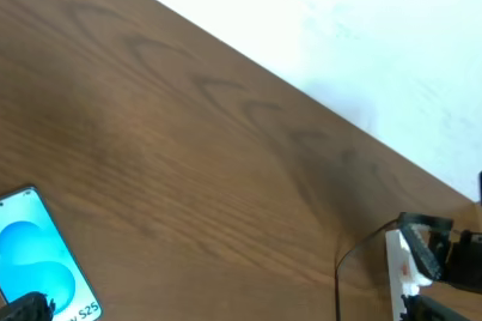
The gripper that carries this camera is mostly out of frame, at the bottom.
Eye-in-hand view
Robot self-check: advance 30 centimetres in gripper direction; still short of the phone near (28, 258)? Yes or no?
no
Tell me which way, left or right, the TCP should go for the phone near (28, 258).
left
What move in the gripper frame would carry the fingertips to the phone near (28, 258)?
left: 18.2 centimetres / down: 15.1 centimetres / forward: 21.8 centimetres
